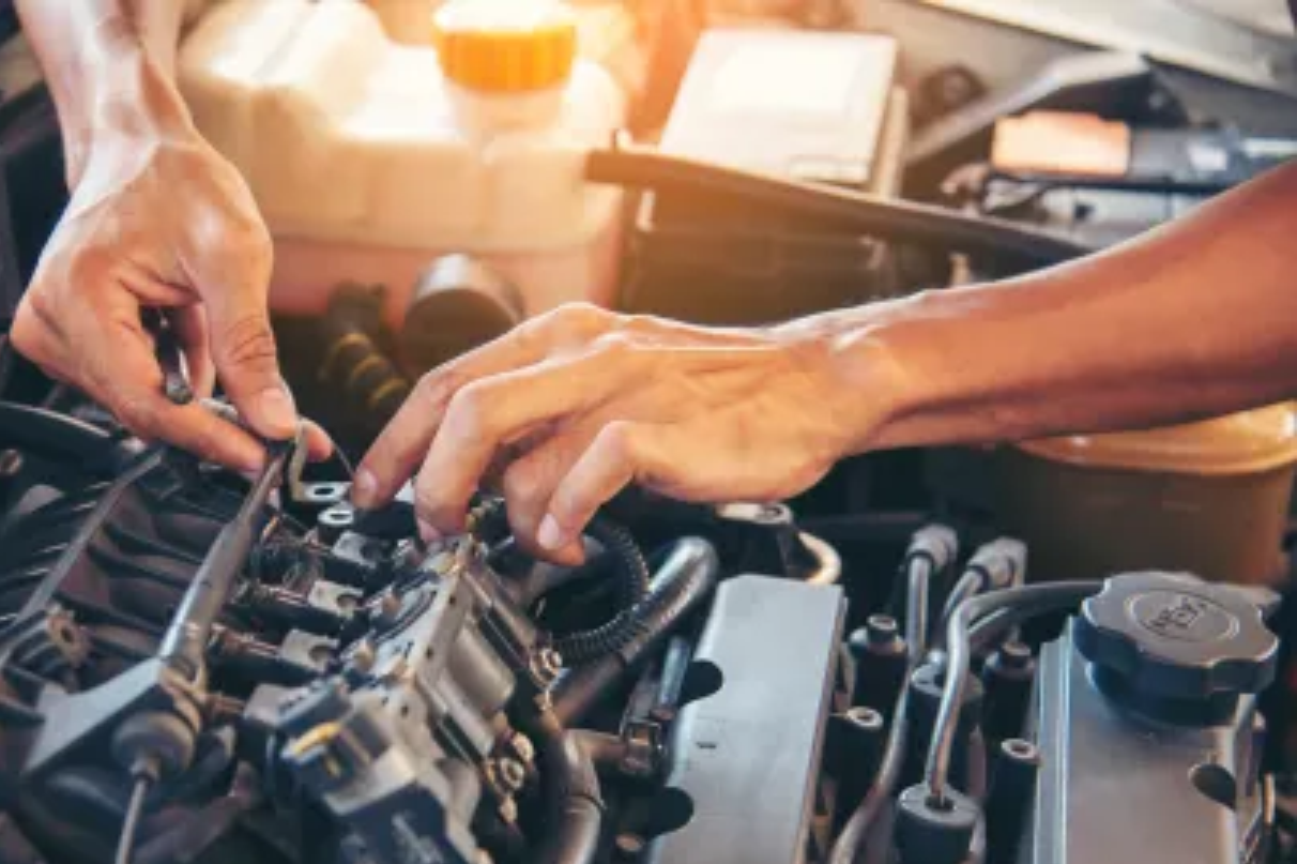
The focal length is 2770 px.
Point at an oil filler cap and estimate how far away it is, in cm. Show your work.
Location: (1176, 637)
Edge pixels: (1077, 621), (1276, 656)
Apparent size = sqrt((1276 - 1077)**2 + (656 - 621)**2) = 202 px
Real size ~ 7.9 cm
Depth = focal length * real size / apparent size = 2770 * 7.9 / 202 = 108.3 cm
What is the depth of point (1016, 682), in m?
1.14
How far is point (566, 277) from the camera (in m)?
1.36
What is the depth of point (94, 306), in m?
1.11
